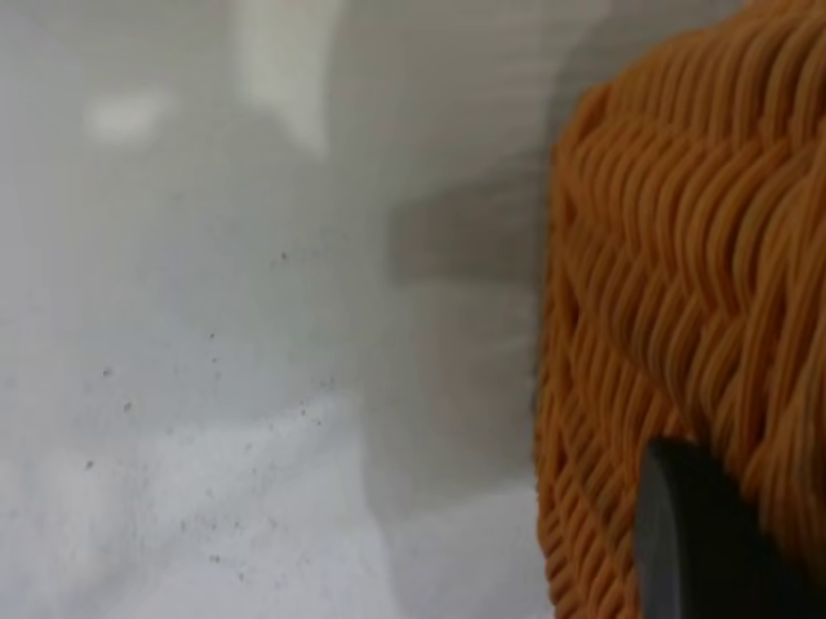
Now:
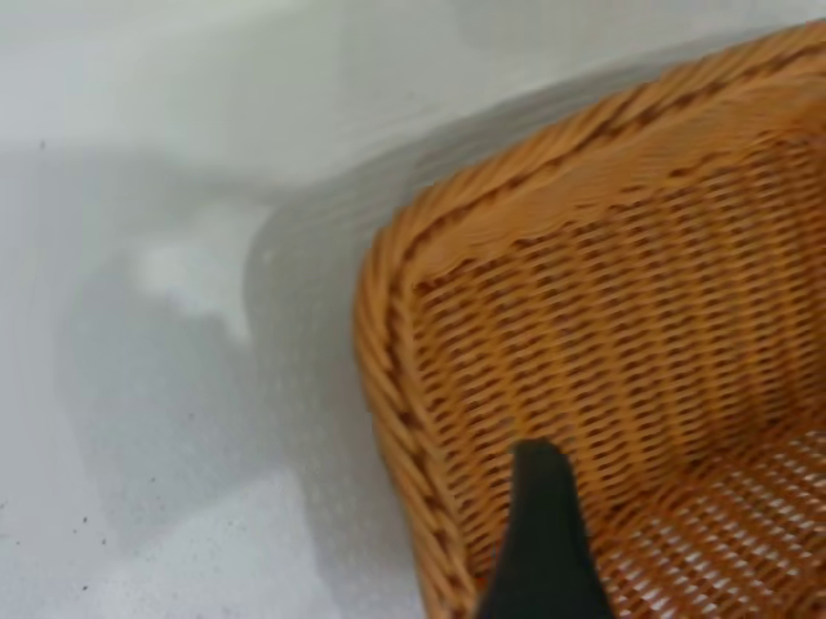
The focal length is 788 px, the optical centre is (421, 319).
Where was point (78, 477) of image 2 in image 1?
[100, 305]
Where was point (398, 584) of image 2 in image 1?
[474, 513]
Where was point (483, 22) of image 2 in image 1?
out of view
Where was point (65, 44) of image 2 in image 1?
out of view
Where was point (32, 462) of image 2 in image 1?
[37, 270]
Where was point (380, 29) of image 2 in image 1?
out of view
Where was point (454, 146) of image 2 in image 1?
out of view
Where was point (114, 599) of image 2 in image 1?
[122, 474]
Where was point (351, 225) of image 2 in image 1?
[550, 23]
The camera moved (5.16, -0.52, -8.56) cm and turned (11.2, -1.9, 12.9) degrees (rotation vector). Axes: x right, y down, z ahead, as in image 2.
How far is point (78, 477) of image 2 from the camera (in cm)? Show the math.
Match in image 1: (100, 305)
Lens distortion: small
With the camera's turn undone = (100, 305) rotated by (-11.2, 1.9, -12.9) degrees = (145, 529)
Parallax in x = 145 - 78 = 67 px
Pixels from centre = 145 - 421 = -276 px
Depth = (focal length × move right - pixels from centre × move ahead) / parallax = (788 × 5.16 - (-276) × (-8.56)) / 67 = (4066.08 - 2362.56) / 67 = 1703.52 / 67 = 25.4 cm
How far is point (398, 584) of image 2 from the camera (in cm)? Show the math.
Match in image 1: (474, 513)
Lens distortion: small
With the camera's turn undone = (474, 513) rotated by (-11.2, 1.9, -12.9) degrees = (568, 665)
Parallax in x = 568 - 398 = 170 px
Pixels from centre = 568 - 421 = 147 px
Depth = (focal length × move right - pixels from centre × move ahead) / parallax = (788 × 5.16 - 147 × (-8.56)) / 170 = (4066.08 - (-1258.32)) / 170 = 5324.4 / 170 = 31.3 cm
